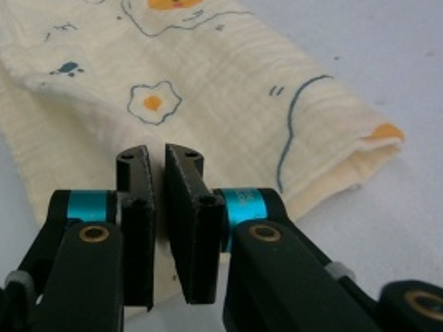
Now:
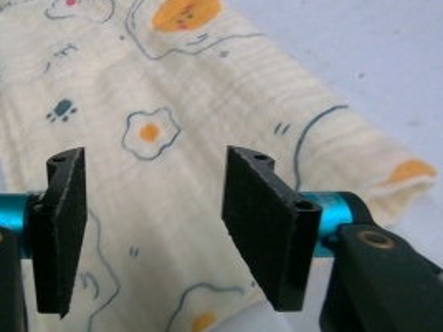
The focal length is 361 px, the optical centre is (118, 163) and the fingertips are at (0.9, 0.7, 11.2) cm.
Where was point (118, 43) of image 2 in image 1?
[115, 23]
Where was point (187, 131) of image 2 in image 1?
[188, 100]
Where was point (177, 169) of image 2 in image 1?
[180, 133]
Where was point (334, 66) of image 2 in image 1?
[315, 48]
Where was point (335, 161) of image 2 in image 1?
[326, 117]
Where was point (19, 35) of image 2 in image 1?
[16, 11]
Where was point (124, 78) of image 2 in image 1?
[124, 56]
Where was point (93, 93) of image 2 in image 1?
[93, 69]
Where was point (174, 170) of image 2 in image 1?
[178, 134]
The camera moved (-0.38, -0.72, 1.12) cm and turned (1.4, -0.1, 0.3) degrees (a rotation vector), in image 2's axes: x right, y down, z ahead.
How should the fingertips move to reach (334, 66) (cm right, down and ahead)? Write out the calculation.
In image 1: (315, 48)
Lens distortion: small
Corrected for the turn = (315, 48) rotated by (-1.4, 0.1, -0.3) degrees = (314, 57)
Parallax in x = 314 - 334 = -20 px
Pixels from centre = 314 - 118 = 196 px
Depth = (focal length * move right - pixels from centre * move ahead) / parallax = (361 * (-0.38) - 196 * 1.12) / (-20) = (-137.18 - 219.52) / (-20) = -356.7 / (-20) = 17.8 cm
Right of the camera = (x - centre x) * depth / focal length = (334 - 118) * 17.8 / 361 = 10.7 cm
Down from the camera = (y - centre y) * depth / focal length = (66 - 163) * 17.8 / 361 = -4.8 cm
Offset = (right, down, depth) - fingertips = (10.7, -4.8, 17.8) - (0.9, 0.7, 11.2) = (9.8, -5.5, 6.6) cm
Between the fingers? no
